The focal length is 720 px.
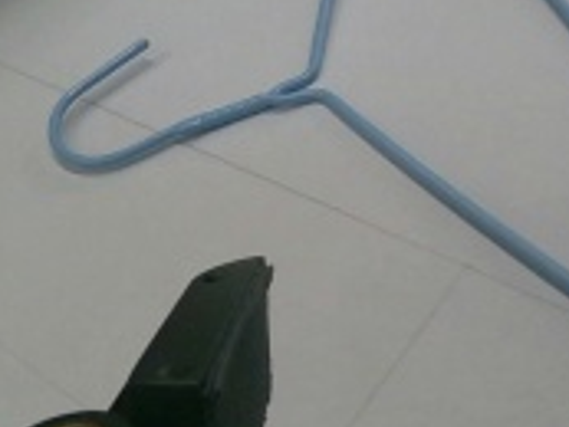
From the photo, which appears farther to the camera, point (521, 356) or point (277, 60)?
point (277, 60)

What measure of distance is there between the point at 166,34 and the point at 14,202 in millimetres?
96

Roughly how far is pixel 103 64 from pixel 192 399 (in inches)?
9.83

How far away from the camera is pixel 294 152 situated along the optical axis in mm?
249

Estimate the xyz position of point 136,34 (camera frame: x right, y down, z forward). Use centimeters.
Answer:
(-6.1, -7.5, 31.8)

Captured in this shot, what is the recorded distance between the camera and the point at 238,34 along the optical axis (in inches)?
11.88

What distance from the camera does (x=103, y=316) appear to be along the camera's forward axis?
0.730ft

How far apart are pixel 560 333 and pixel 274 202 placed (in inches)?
3.96

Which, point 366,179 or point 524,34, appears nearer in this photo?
point 366,179

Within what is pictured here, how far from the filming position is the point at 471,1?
28.1 cm

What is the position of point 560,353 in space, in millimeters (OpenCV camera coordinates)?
(72, 36, 176)

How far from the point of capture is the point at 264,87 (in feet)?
0.91

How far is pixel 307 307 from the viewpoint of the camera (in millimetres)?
206

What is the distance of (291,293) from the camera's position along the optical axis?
0.690ft

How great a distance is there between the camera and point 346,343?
19.4 centimetres
